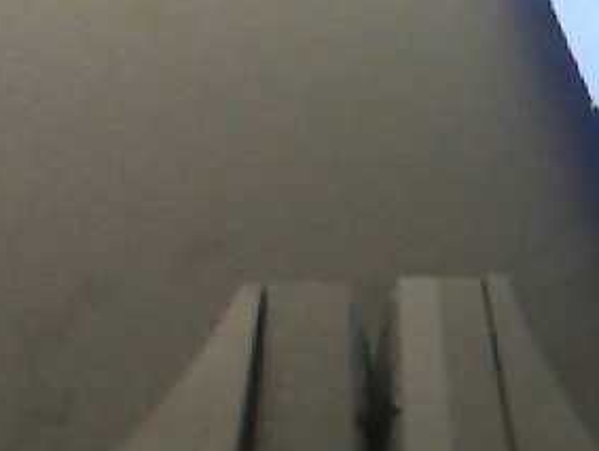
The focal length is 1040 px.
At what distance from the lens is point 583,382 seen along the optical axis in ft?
0.859

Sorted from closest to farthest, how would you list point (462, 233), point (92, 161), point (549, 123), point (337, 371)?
point (337, 371)
point (462, 233)
point (549, 123)
point (92, 161)

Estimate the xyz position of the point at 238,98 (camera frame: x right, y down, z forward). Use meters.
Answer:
(-0.022, -0.046, 0.375)

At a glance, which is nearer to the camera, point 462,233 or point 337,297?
point 337,297

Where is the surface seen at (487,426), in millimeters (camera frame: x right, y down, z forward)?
(16, 17, 89)

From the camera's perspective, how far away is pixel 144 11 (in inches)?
17.04

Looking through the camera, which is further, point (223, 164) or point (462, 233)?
point (223, 164)

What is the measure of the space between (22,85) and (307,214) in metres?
0.146

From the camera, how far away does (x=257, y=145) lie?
1.159ft

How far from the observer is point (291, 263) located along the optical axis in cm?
31.0

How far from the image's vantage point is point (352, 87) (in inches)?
14.44

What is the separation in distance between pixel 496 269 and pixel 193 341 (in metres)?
0.086

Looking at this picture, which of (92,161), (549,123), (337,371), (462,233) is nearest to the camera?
(337,371)

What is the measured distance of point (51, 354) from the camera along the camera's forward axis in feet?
0.991

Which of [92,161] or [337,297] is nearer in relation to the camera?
[337,297]

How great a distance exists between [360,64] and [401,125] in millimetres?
41

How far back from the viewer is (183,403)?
9.4 cm

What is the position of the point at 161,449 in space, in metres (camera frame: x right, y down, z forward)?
(-0.011, 0.018, 0.087)

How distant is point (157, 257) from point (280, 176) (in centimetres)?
4.7

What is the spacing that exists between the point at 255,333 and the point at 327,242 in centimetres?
21.0

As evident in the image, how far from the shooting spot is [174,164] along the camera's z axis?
1.160 feet

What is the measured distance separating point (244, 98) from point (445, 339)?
0.282 metres

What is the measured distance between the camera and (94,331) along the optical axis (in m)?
0.305
